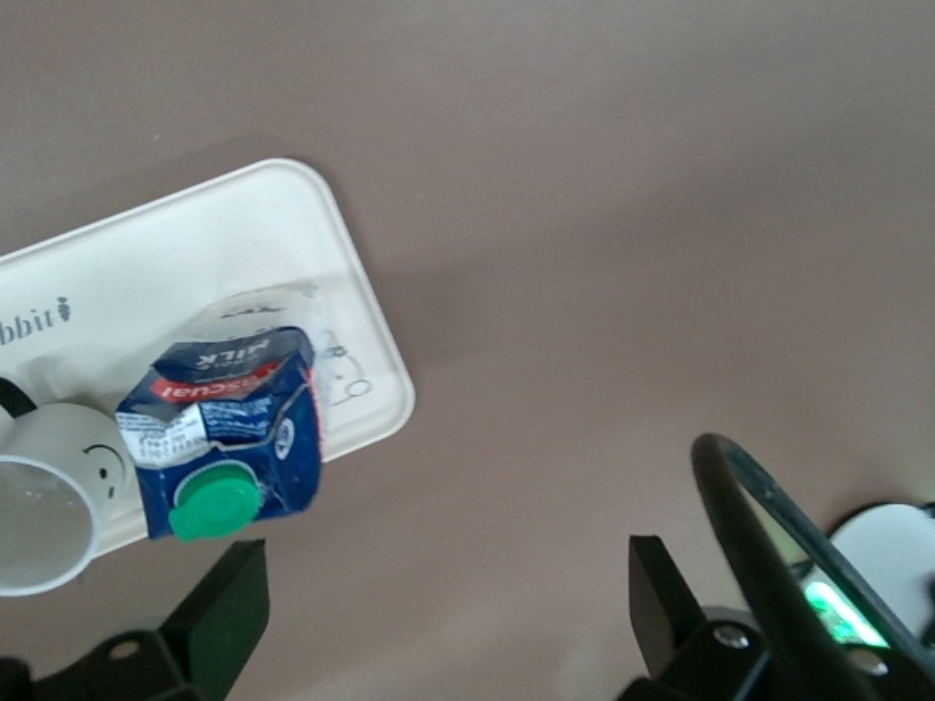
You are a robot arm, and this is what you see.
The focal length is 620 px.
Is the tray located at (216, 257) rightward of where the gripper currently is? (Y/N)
N
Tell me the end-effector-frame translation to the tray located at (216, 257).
left by 6.7 in / up by 2.9 in / forward by 10.4 in
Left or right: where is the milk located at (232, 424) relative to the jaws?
left
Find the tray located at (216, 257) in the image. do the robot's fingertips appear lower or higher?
lower
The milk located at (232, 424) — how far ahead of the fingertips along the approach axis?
3.7 in
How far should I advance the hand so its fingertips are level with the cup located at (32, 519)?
9.0 in
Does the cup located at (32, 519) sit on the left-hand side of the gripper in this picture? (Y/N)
Y
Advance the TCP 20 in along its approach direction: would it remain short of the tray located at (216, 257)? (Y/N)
N
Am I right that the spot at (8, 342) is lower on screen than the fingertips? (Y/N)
N
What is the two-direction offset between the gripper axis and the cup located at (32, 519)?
left by 11.2 in / down by 3.8 in
